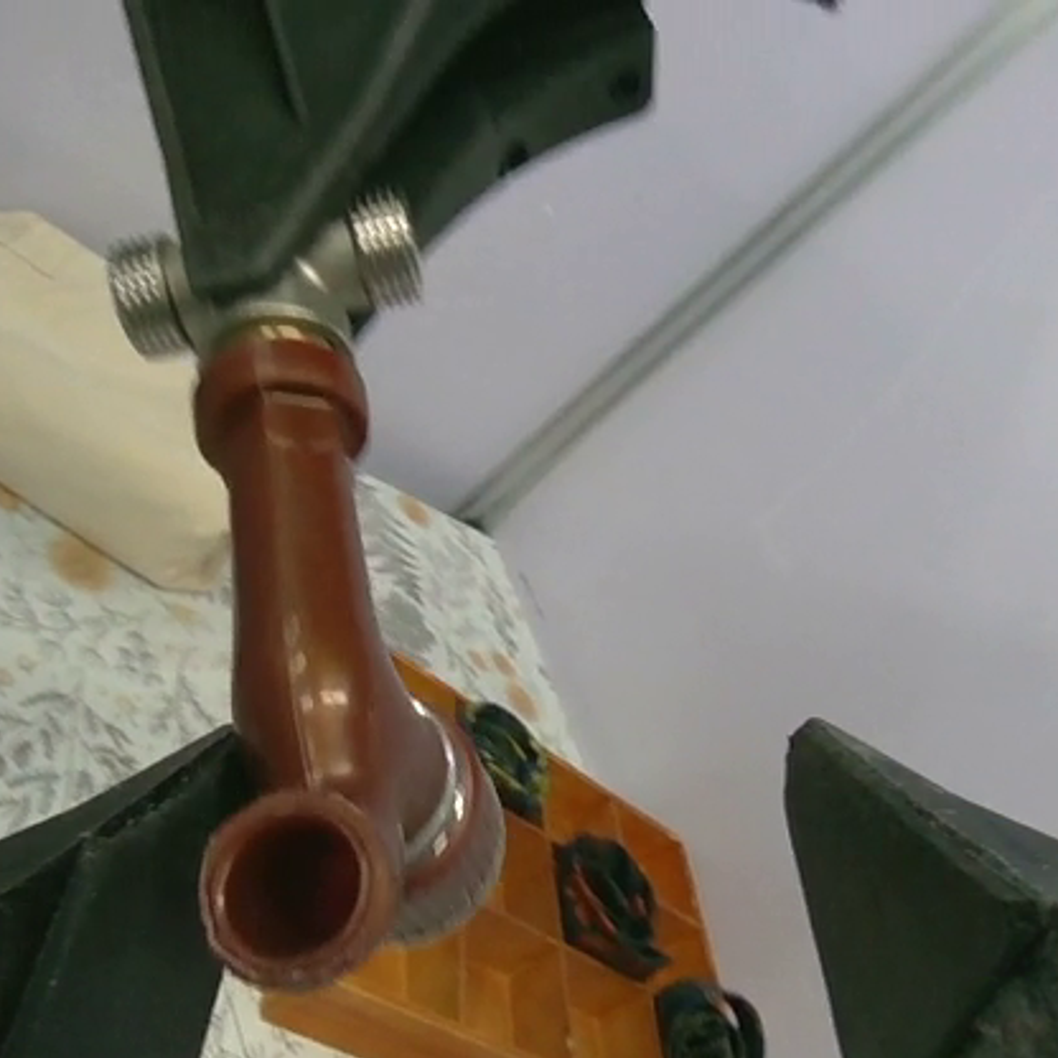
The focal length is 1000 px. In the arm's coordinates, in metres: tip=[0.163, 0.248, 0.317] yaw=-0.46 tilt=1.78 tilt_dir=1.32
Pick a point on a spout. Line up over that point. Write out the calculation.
Spout: at (293, 921)
Where the gripper would land: left of the picture
Error right in the picture ≈ -0.027 m, ignoring height (the point only appears right of the landing spot because of the viewpoint)
Error up in the picture ≈ -0.046 m
Picture right, in the arm's axes = (cos(yaw), sin(yaw)) = (cos(-0.46), sin(-0.46)) = (0.896, -0.444)
Picture up, in the arm's axes = (-sin(yaw), cos(yaw)) = (0.444, 0.896)
Move = error right · picture right + error up · picture up = -0.027 · (0.896, -0.444) + (-0.046) · (0.444, 0.896) = (-0.045, -0.029) m
New position = tip + move = (0.163, 0.248) + (-0.045, -0.029) = (0.118, 0.219) m
Length of the move = √((-0.045)² + (-0.029)²) = 0.054 m
Lined up to begin with (within 0.02 m)? 0.054 ≥ 0.02, so no
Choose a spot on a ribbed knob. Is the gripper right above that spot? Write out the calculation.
Ribbed knob: at (141, 286)
Where the gripper would land: left of the picture
Error right in the picture ≈ -0.083 m, ignoring height (the point only appears right of the landing spot because of the viewpoint)
Error up in the picture ≈ 0.047 m
Picture right, in the arm's axes = (cos(yaw), sin(yaw)) = (cos(-0.46), sin(-0.46)) = (0.896, -0.444)
Picture up, in the arm's axes = (-sin(yaw), cos(yaw)) = (0.444, 0.896)
Move = error right · picture right + error up · picture up = -0.083 · (0.896, -0.444) + 0.047 · (0.444, 0.896) = (-0.054, 0.079) m
New position = tip + move = (0.163, 0.248) + (-0.054, 0.079) = (0.109, 0.327) m
Length of the move = √((-0.054)² + 0.079²) = 0.096 m
Lined up (within 0.02 m)? 0.096 ≥ 0.02, so no
